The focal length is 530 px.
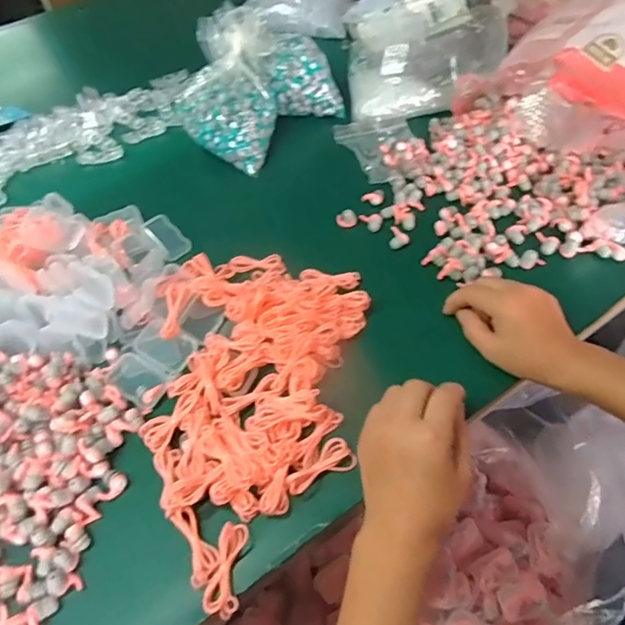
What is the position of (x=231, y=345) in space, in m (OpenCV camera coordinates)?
(-0.073, 0.030, 0.478)

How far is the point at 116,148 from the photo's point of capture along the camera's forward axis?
73.6 centimetres

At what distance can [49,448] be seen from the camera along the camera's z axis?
425 mm

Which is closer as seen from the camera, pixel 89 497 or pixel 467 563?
pixel 89 497

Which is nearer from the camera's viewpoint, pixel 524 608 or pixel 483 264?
pixel 483 264

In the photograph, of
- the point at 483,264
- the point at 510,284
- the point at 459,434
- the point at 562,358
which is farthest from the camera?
the point at 483,264

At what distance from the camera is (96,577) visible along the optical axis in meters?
0.395

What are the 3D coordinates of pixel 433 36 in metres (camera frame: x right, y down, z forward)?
(0.176, -0.400, 0.755)

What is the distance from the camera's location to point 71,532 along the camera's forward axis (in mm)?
400

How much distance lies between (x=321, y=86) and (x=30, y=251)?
1.423ft

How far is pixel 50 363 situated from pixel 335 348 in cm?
25.5

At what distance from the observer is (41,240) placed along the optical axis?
0.540 meters

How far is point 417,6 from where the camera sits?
794mm

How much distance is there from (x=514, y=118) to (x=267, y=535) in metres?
0.531

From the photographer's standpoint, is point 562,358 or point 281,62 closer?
point 562,358

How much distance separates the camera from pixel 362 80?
0.736 metres

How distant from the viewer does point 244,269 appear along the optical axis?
56.6 cm

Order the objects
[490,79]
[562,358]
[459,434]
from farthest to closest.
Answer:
[490,79], [562,358], [459,434]

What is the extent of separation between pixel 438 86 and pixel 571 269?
1.161 ft

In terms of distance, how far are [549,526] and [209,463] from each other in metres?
0.501

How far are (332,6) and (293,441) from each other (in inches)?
30.95

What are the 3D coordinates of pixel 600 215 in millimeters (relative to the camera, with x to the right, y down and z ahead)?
(292, -99, 535)

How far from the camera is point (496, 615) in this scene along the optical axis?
63.8 cm
